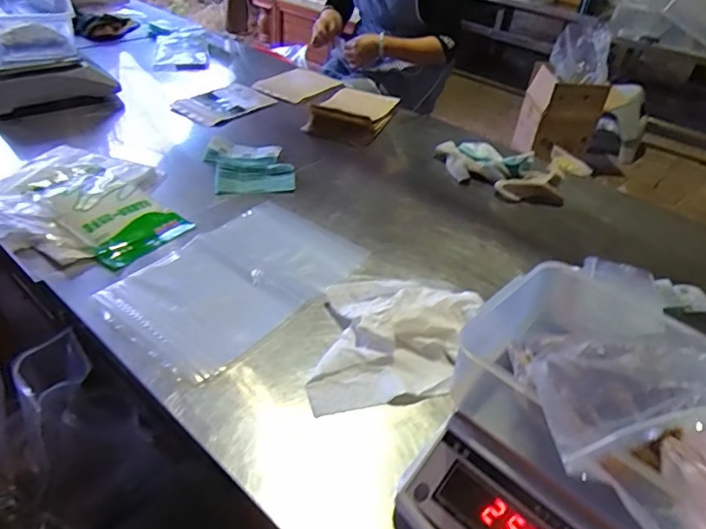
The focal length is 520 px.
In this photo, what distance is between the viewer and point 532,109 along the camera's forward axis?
75.03 inches

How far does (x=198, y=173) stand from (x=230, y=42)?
78.4 centimetres

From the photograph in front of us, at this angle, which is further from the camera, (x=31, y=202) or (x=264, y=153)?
(x=264, y=153)

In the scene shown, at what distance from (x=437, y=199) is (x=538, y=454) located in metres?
0.72

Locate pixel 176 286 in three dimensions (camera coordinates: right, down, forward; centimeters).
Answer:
(-25.9, 3.2, 76.0)

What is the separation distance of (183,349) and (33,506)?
1.124ft

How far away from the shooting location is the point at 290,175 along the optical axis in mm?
1035

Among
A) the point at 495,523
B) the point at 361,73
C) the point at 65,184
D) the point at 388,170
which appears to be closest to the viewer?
the point at 495,523

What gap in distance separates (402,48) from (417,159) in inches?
17.23

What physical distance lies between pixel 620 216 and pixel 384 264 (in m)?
0.52

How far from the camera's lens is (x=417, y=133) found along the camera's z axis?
138.7 cm

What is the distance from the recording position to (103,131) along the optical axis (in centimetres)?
117.8

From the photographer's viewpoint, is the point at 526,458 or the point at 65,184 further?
the point at 65,184

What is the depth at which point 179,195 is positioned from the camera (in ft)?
3.10

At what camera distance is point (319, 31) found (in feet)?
5.44

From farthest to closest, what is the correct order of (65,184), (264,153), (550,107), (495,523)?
(550,107)
(264,153)
(65,184)
(495,523)

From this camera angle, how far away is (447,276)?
0.90 m

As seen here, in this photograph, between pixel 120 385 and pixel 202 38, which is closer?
pixel 120 385

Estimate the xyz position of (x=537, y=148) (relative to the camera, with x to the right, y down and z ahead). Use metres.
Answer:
(0.703, -0.442, 1.978)

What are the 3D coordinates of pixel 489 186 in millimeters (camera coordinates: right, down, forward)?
(286, -162, 1083)

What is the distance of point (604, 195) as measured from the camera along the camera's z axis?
3.467ft

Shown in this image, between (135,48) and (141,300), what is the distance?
1105 millimetres

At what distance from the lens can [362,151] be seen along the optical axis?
133.9 cm
